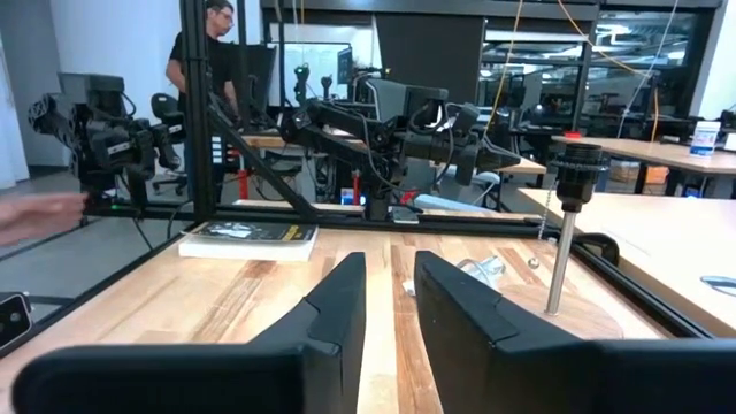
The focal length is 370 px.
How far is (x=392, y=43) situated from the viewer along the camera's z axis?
4.062 metres

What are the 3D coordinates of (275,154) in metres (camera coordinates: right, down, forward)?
(-0.526, -0.280, 2.172)

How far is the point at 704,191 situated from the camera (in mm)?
2251

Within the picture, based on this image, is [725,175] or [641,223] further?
[725,175]

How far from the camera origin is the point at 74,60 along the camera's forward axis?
3.582 meters

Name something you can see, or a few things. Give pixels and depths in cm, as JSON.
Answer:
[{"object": "dark socket", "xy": [581, 167], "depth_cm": 36.1}]

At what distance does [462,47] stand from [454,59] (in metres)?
0.138

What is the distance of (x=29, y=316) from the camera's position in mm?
397

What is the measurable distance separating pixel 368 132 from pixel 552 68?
13.463ft

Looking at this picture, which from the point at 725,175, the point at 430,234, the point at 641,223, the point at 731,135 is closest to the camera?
the point at 430,234

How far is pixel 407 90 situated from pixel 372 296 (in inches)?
14.92

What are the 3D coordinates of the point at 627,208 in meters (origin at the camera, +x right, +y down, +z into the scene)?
(0.700, 0.016, 0.991)

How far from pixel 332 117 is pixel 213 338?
0.509 meters

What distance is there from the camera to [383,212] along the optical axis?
76.3cm

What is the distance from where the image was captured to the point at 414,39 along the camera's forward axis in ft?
13.156

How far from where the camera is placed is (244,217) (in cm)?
75.2

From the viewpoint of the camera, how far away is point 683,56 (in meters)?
3.884
